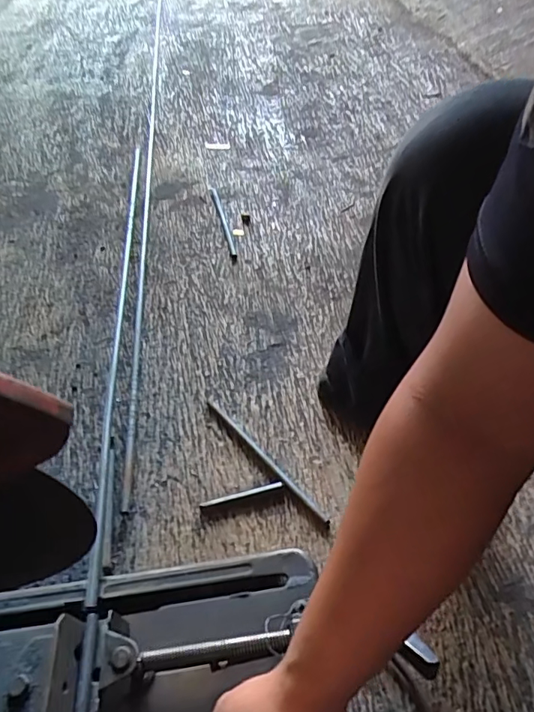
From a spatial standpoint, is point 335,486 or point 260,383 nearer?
point 335,486

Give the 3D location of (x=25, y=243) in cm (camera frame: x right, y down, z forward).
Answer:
(-51.3, -23.9, 103.0)

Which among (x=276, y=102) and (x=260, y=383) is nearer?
(x=260, y=383)

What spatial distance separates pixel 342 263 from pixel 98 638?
2.356ft

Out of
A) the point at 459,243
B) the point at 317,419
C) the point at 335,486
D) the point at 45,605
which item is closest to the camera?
the point at 459,243

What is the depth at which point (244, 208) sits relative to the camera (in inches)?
41.55

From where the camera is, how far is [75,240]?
1.024m

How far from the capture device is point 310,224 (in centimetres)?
102.1

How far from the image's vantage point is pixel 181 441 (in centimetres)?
70.5

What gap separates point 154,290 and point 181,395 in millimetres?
257

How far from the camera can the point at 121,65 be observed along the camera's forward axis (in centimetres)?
171.3

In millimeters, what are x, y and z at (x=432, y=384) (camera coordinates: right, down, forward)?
(100, 17, 293)

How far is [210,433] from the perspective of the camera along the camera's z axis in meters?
0.711

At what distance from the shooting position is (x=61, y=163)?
1.243m

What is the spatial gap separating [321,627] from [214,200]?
0.945 metres

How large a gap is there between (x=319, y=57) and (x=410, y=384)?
1682mm

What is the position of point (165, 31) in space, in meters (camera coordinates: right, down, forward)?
(-0.407, -1.300, 1.947)

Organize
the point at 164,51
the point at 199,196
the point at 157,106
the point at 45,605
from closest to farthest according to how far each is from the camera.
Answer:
the point at 45,605
the point at 199,196
the point at 157,106
the point at 164,51

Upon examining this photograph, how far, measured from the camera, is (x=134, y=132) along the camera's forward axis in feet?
4.308

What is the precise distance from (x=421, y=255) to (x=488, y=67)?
4.900 feet

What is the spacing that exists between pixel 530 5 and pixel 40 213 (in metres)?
1.703

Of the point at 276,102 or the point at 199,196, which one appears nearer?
the point at 199,196

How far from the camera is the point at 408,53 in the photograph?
1.598 meters
